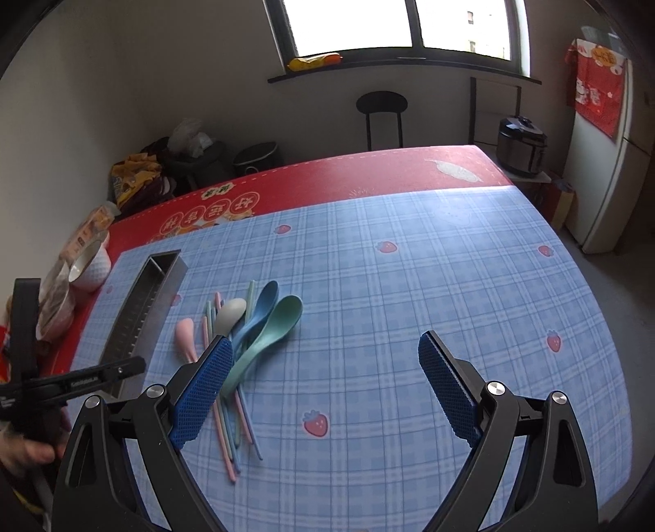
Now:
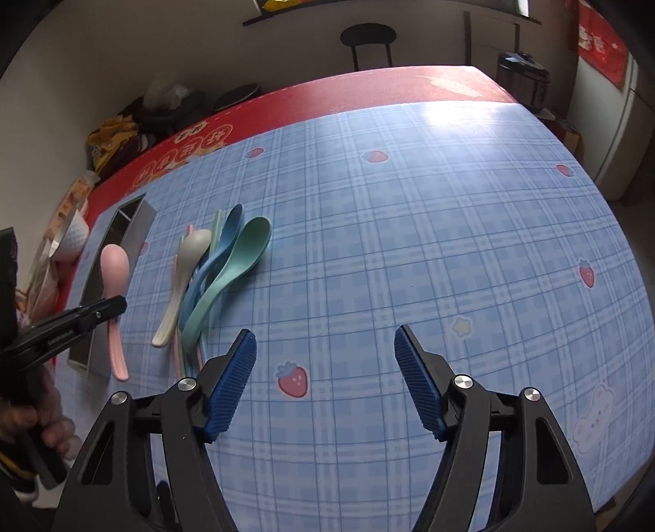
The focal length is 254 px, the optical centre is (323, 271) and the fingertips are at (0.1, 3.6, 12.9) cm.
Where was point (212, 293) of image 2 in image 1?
[250, 354]
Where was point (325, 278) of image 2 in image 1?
[343, 349]
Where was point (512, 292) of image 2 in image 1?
[486, 361]
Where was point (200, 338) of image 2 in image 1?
[238, 387]
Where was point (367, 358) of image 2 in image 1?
[374, 409]
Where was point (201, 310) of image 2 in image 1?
[241, 367]
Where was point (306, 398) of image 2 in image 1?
[325, 437]
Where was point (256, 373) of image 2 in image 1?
[286, 417]
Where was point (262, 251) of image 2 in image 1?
[293, 325]
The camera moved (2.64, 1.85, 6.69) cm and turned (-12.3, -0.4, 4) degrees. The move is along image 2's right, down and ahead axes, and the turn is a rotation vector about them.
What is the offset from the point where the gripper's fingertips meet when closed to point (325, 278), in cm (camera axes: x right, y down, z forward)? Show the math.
In image 1: (343, 349)
Lens distortion: too large to triangulate
Estimated depth ~ 21.3 cm
Right of the camera = (x - centre x) * depth / focal length = (325 - 323) * 21.3 / 254 = 0.2 cm
Down from the camera = (y - centre y) * depth / focal length = (278 - 271) * 21.3 / 254 = 0.6 cm
Offset = (right, down, depth) - fingertips = (0.2, 0.6, 21.3) - (0.1, 3.6, 12.9) = (0.1, -3.0, 8.4) cm
Between the fingers? no
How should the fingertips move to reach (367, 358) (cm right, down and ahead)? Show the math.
In image 1: (374, 409)
Lens distortion: too large to triangulate
Estimated depth ~ 17.4 cm
Right of the camera ~ 3.2 cm
Down from the camera ~ 6.3 cm
Offset = (right, down, depth) - fingertips = (3.2, 6.3, 17.4) - (0.1, 3.6, 12.9) = (3.1, 2.7, 4.5) cm
Between the fingers? no
